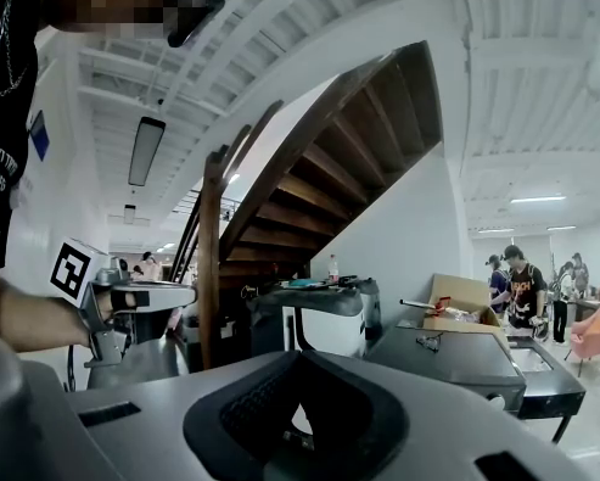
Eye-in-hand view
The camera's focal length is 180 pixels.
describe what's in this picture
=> A wide-angle view of a white-walled indoor workspace with a brown wooden staircase, a gripper in the foreground, an open cardboard box on a dark surface and several people in the background.
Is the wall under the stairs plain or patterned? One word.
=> plain
Who's closer to the camera, the spot near (459,363) or the wooden staircase near (319,175)?
=> the spot near (459,363)
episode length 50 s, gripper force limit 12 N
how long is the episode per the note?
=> The episode is 50 s long.
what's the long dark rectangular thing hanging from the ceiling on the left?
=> a ceiling light fixture
